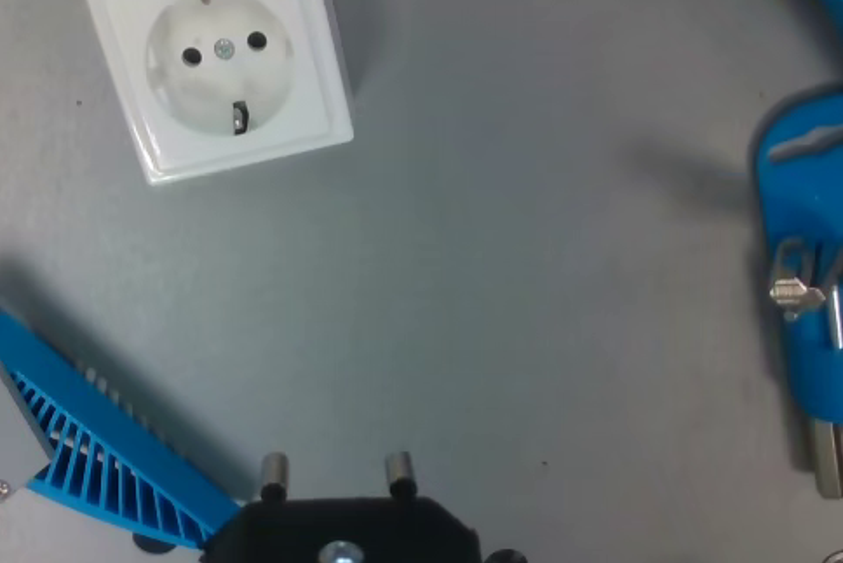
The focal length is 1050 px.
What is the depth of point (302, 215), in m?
0.358
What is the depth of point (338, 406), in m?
0.394
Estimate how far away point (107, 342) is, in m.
0.380
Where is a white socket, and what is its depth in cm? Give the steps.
Pixel: (211, 7)
Edges: (109, 68), (333, 14)
Size in the image = √((333 - 109)² + (68 - 14)²) = 230 px
Real size ≈ 6.2 cm
Depth = focal length × real size / size in the image = 1050 × 6.2 / 230 = 28.3 cm
